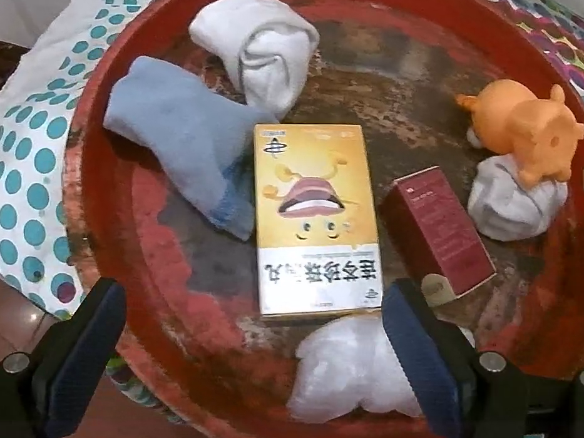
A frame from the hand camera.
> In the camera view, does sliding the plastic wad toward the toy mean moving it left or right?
right
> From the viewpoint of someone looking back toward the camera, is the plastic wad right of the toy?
yes
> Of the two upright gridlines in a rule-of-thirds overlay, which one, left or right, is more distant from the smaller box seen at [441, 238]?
left
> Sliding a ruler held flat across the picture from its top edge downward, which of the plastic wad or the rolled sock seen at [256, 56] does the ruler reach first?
the rolled sock
